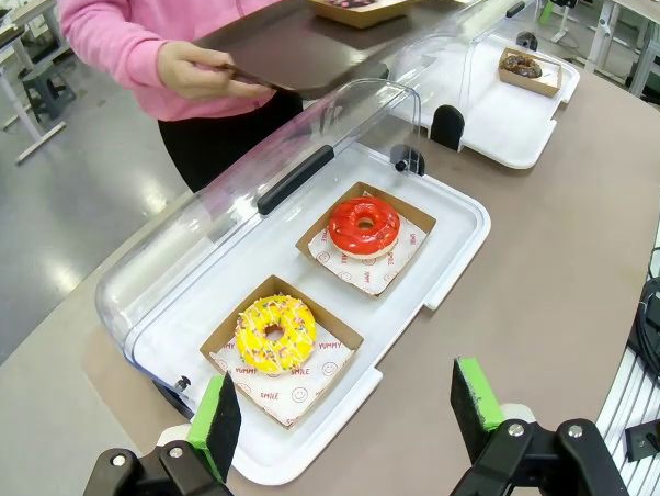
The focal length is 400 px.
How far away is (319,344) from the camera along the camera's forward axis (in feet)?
1.49

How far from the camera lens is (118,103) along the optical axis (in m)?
2.39

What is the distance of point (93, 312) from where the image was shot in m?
1.50

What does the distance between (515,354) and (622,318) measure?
0.18m

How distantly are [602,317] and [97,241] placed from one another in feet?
6.46

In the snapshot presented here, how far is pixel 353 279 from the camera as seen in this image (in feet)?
1.63

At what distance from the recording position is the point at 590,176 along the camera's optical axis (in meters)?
0.59

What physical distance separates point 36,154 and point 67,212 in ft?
2.77

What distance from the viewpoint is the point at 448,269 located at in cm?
47.7

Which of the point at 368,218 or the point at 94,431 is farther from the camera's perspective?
the point at 94,431

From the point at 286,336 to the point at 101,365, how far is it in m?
0.27

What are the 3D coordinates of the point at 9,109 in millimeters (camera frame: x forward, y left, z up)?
(2708, 3038, 1326)

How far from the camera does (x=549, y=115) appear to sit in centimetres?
66.9

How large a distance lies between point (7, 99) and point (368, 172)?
13.947ft

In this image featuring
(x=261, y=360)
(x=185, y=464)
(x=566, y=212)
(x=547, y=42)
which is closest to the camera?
(x=185, y=464)

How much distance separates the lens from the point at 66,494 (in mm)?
1044

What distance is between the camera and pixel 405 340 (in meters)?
0.46

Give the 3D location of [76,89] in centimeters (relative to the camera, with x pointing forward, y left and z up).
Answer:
(264.1, 210.5, 132.1)

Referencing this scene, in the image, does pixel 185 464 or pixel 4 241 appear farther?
pixel 4 241

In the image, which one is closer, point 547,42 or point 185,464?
point 185,464

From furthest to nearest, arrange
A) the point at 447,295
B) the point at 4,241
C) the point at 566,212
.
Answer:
the point at 4,241 → the point at 566,212 → the point at 447,295

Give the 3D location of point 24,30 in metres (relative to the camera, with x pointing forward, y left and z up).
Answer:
(2.902, 3.327, 2.385)

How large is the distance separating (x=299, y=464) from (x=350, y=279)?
233mm
